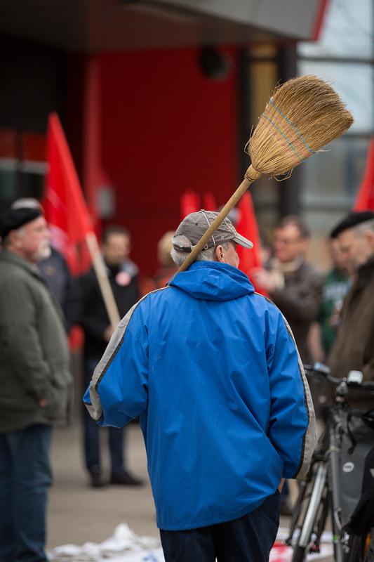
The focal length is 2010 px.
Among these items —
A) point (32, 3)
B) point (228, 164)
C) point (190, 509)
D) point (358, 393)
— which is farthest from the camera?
point (228, 164)

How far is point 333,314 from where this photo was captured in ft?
64.4

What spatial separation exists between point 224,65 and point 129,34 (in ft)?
11.7

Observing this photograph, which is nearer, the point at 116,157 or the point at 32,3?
the point at 32,3

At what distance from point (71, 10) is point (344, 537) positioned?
42.6 feet

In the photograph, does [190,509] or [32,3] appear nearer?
[190,509]

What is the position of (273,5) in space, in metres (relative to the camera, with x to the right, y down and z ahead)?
(1.00, -3.18, 23.24)

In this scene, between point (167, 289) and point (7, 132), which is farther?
point (7, 132)

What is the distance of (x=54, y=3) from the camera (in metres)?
21.4

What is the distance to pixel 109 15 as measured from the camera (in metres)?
22.4

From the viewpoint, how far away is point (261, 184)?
30599 mm

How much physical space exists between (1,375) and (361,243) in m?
2.46

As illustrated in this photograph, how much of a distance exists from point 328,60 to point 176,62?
8.60 ft

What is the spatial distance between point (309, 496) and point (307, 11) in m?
13.9

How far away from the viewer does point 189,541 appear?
7249 mm

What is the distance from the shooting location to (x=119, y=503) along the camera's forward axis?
16167mm

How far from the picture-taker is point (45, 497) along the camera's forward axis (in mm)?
11526

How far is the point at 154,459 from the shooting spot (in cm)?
742

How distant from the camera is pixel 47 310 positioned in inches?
459

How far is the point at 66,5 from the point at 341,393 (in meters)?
11.9

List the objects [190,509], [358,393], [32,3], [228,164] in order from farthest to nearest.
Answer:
[228,164] > [32,3] > [358,393] > [190,509]

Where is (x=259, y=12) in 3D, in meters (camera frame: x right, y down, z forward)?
(0.83, -3.06, 23.01)

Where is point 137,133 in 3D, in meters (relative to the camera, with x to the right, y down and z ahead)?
(-0.76, -2.23, 30.51)
